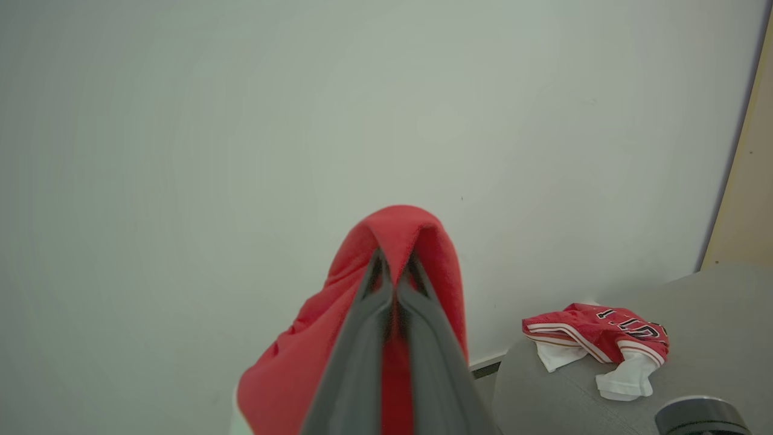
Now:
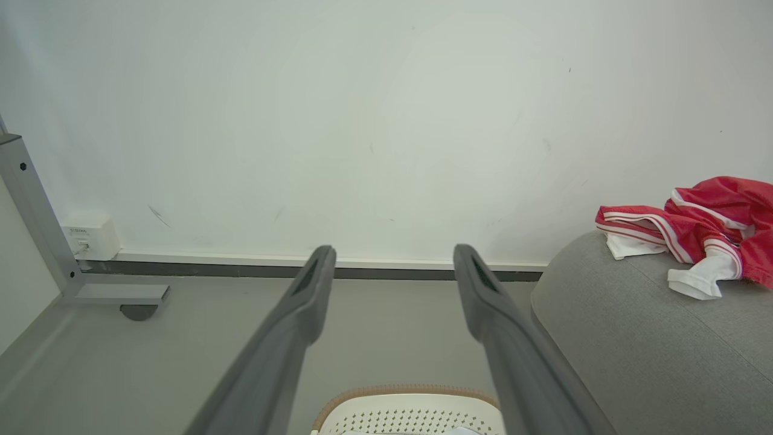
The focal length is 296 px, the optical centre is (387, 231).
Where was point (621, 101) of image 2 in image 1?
[512, 209]
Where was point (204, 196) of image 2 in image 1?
[130, 404]
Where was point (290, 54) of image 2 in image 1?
[203, 252]
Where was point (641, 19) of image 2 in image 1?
[505, 149]
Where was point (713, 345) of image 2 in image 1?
out of view
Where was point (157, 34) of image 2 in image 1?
[59, 266]
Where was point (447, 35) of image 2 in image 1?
[350, 202]
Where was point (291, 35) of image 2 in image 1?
[202, 237]
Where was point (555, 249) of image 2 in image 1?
[503, 338]
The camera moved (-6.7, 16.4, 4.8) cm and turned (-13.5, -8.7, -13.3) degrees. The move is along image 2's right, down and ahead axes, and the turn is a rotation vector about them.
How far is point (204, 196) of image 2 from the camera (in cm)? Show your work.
In image 1: (130, 404)
Lens distortion: too large to triangulate
Depth by eye ≈ 65.7 cm
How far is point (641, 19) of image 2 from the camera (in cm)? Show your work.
In image 1: (505, 149)
Lens distortion: too large to triangulate
Depth by eye ≈ 59.1 cm
